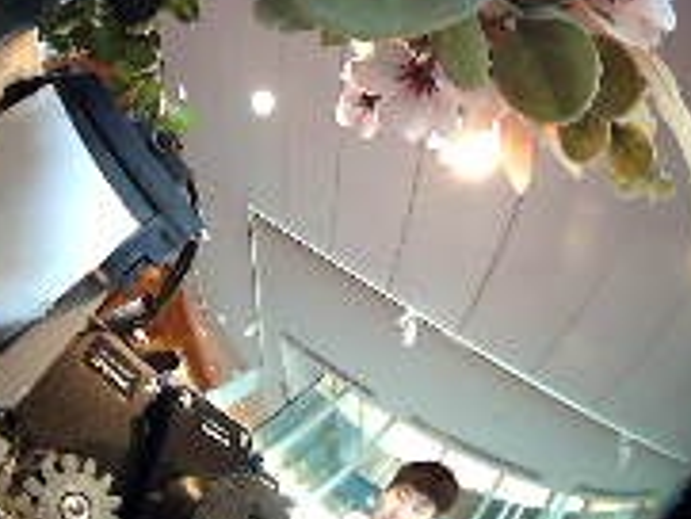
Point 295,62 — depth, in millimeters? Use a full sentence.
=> From the viewpoint of this photo, point 295,62 is 1777 millimeters away.
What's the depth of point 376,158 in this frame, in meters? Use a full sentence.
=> The depth of point 376,158 is 1.769 meters.
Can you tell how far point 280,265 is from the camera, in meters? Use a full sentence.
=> The distance between the lens and point 280,265 is 3.149 meters.
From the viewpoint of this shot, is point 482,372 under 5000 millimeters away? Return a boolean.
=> True
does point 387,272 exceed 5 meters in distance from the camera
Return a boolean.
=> False
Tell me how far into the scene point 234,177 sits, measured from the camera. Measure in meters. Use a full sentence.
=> Along the camera's viewing axis, point 234,177 is 3.028 meters out.
